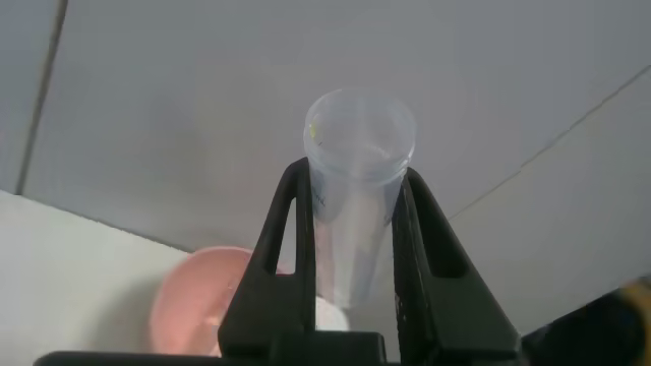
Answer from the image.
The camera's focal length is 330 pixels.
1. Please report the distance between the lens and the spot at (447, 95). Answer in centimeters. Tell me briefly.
28.2 cm, roughly.
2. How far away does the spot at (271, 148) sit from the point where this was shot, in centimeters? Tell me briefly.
About 29.5 cm from the camera.
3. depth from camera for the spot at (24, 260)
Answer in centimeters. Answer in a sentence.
I'd estimate 26.2 cm.
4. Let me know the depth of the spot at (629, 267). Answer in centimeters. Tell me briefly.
50.4 cm.
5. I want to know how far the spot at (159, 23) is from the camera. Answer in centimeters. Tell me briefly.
Approximately 22.1 cm.
